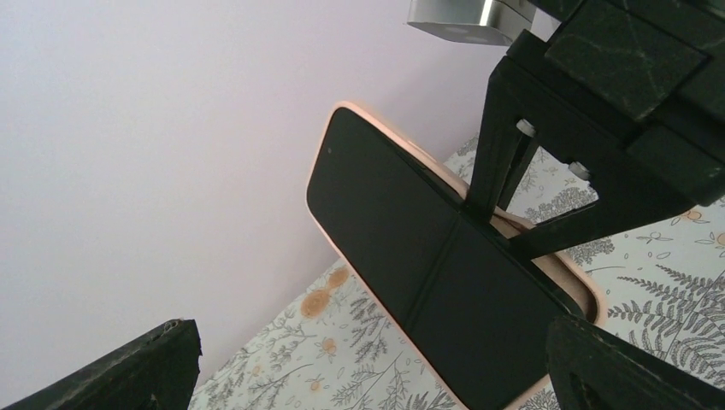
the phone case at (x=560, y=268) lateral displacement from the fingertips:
right: 69 mm
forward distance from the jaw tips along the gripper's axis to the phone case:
41 mm
